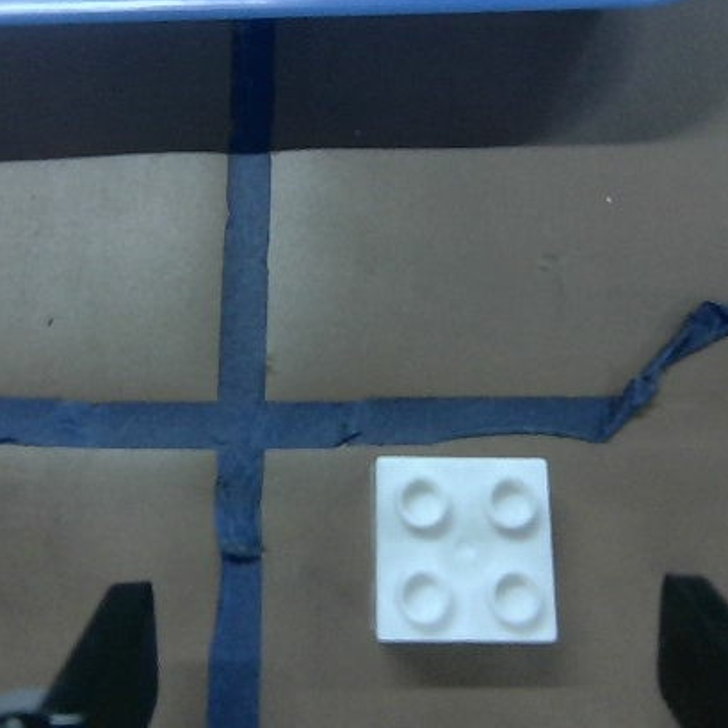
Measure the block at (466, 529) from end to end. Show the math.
Physical span ≈ 3.2 cm
Edges: (466, 458), (466, 641)
Apparent span = 641 - 458 = 183 px
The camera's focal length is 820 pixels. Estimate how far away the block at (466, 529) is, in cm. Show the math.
Distance from the camera = focal length * physical span / apparent span = 820 * 3.2 / 183 = 14.3 cm
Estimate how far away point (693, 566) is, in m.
0.167
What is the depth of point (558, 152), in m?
0.194
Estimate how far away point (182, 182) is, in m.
0.191
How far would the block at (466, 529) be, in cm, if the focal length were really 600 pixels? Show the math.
Distance from the camera = focal length * physical span / apparent span = 600 * 3.2 / 183 = 10.5 cm
